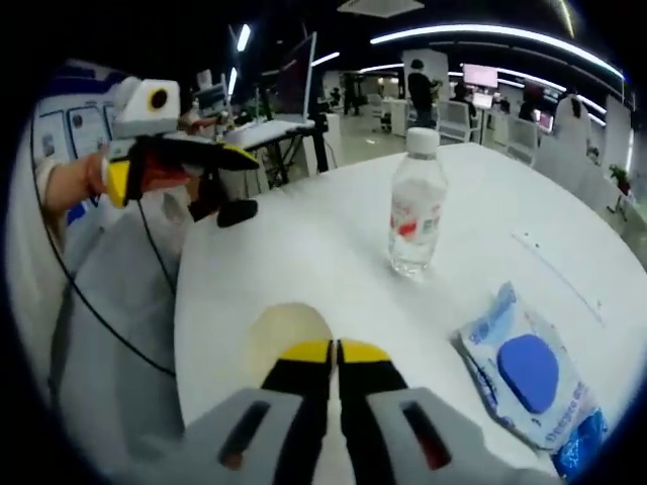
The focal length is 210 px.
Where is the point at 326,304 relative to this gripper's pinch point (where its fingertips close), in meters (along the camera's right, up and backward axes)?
(-0.019, -0.015, -0.123)

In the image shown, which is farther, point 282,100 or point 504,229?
point 282,100

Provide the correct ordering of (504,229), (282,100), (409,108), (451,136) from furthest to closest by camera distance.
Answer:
(409,108)
(451,136)
(282,100)
(504,229)

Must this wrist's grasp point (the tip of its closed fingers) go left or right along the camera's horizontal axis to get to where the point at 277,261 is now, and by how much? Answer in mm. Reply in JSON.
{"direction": "left", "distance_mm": 96}

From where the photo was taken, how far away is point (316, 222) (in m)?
0.38

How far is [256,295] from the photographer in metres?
0.27

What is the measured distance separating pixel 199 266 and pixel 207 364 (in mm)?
197

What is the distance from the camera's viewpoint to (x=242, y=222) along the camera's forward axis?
16.67 inches

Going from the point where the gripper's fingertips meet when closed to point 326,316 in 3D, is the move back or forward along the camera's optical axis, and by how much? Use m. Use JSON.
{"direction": "forward", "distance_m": 0.110}

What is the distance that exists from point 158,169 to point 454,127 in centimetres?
289.6

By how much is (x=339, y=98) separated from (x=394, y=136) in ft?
8.01

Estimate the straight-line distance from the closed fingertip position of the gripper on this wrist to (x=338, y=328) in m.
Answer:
0.10

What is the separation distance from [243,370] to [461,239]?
0.36 meters

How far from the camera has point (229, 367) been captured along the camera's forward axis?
19.3 centimetres

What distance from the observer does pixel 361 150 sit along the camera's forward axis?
3.11 metres

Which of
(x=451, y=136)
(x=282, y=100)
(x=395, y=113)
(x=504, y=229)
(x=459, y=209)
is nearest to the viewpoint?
(x=504, y=229)

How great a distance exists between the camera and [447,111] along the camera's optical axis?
198.5cm

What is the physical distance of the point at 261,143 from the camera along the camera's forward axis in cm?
41.8

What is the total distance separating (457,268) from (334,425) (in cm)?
24.9

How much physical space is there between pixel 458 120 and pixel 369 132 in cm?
246.0

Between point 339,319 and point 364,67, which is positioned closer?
point 339,319

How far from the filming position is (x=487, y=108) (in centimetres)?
200.2

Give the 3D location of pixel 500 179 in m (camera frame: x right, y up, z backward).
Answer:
(0.503, 0.202, -0.462)

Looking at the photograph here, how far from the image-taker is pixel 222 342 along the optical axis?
8.62 inches

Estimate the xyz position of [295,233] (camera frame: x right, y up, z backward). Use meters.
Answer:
(-0.064, 0.022, -0.366)

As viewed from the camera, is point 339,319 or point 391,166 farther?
point 391,166

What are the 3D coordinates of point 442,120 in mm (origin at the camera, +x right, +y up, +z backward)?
(1423, 1637, -2128)
